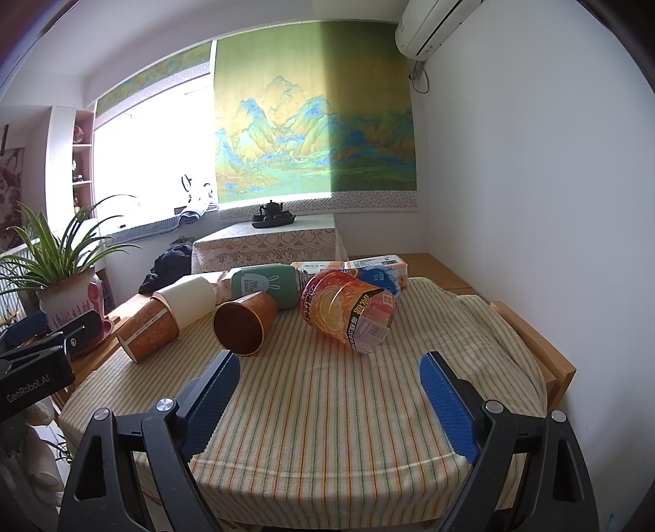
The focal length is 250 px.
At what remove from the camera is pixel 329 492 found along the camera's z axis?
0.139m

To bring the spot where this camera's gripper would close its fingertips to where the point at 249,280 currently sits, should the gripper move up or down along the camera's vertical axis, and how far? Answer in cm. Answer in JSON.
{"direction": "up", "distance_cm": 4.2}

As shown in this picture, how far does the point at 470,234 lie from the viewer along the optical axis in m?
1.196

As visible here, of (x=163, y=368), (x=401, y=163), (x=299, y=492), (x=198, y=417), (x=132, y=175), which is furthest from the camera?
(x=132, y=175)

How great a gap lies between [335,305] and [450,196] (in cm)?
142.9

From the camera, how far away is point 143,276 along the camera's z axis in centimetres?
191.9

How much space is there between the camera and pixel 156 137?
2.039m

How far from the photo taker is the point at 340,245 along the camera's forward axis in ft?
3.717

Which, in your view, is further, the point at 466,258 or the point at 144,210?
the point at 144,210

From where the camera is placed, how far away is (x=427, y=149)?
1.571 m

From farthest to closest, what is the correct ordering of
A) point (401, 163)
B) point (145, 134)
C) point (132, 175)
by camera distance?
1. point (132, 175)
2. point (145, 134)
3. point (401, 163)

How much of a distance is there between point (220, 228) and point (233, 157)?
0.551 m

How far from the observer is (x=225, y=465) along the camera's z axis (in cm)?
15.6

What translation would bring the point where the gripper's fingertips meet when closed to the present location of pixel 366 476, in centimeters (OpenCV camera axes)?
(2.7, 11.1, 2.1)

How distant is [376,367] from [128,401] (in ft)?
1.005

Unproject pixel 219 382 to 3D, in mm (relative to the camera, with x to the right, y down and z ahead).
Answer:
(-44, 39, 89)

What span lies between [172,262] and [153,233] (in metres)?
0.780

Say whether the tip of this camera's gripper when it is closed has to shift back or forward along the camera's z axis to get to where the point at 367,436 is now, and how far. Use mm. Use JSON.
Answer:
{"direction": "forward", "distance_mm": 59}

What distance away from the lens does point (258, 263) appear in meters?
1.166

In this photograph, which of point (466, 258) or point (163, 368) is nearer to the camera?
point (163, 368)

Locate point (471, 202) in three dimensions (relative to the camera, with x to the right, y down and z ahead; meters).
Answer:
(0.757, -0.430, 1.134)

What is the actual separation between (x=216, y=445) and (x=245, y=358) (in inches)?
5.34

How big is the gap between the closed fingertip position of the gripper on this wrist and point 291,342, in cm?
21.9

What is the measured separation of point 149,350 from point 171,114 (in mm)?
3041

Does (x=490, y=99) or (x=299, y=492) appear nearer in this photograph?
(x=299, y=492)

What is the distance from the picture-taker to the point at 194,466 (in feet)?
0.490

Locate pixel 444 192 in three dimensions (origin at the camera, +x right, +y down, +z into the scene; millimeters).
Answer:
(747, -589, 1437)
